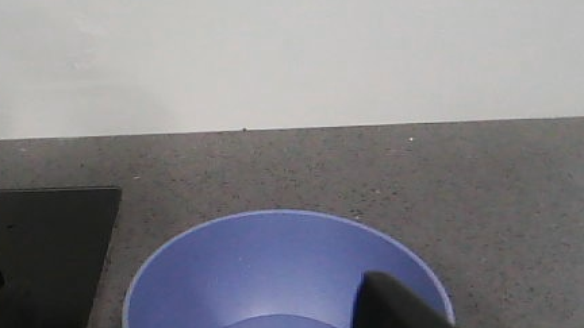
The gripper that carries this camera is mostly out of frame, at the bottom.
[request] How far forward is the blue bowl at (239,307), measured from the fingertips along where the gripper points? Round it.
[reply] 23 cm.
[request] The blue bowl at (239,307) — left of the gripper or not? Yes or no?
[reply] No.
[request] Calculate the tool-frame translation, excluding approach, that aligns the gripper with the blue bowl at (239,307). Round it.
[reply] Right 3 cm, down 15 cm.
